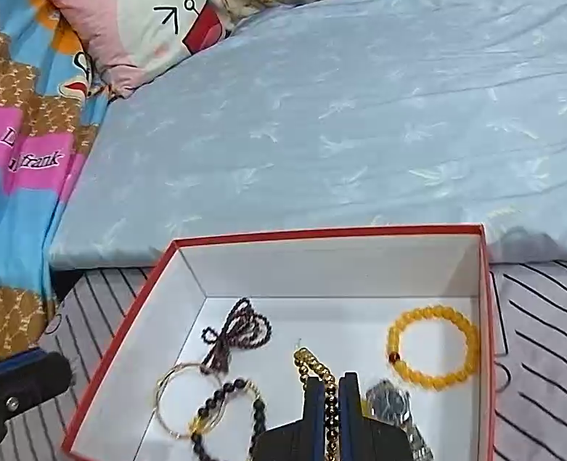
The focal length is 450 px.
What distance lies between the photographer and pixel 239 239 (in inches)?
12.81

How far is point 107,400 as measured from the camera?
259 mm

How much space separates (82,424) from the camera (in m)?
0.235

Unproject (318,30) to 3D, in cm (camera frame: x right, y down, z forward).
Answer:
(5.9, -39.4, 82.0)

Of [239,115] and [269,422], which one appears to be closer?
[269,422]

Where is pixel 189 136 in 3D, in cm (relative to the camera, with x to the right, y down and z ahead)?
(-12.3, -12.3, 56.7)

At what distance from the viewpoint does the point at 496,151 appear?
368 mm

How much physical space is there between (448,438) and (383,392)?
0.155 feet

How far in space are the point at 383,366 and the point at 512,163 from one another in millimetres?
207

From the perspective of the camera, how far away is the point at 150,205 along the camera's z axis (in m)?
0.454

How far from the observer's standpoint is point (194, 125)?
59.0 centimetres

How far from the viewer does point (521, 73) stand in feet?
1.598

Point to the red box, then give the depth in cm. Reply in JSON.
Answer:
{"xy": [99, 373], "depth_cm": 25.9}

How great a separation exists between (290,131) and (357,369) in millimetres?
298

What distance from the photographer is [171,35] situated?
0.875m

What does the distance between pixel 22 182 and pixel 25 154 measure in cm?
7.5

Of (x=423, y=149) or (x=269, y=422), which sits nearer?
(x=269, y=422)

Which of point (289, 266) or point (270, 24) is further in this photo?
point (270, 24)

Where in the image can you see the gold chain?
(329, 446)
